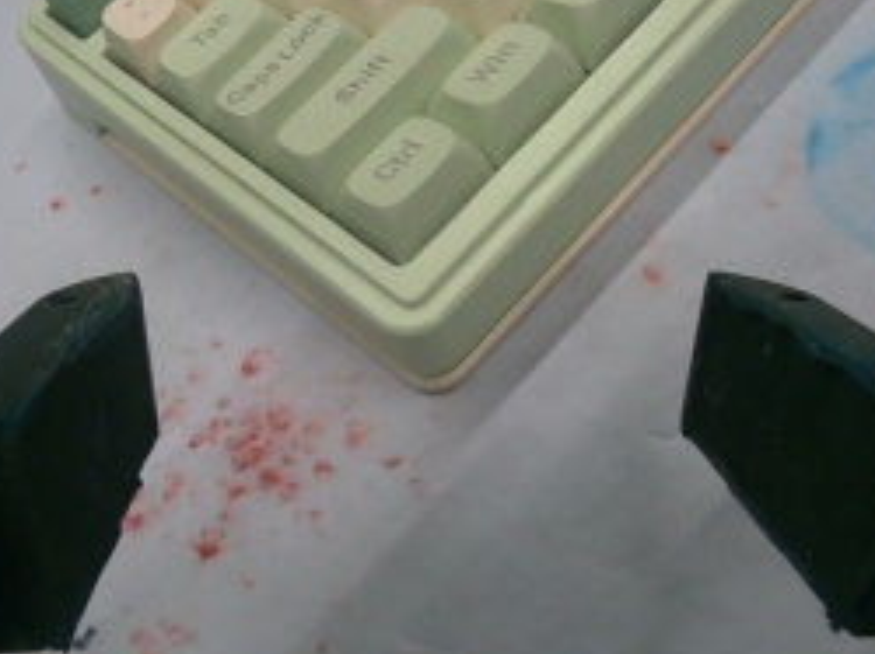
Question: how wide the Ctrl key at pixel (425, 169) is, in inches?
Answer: 0.9 inches.

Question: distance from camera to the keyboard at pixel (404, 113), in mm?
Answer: 131 millimeters.

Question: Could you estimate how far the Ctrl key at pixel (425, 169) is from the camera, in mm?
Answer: 120 millimeters.

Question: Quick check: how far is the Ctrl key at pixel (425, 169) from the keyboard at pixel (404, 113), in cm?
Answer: 1.7 centimeters.

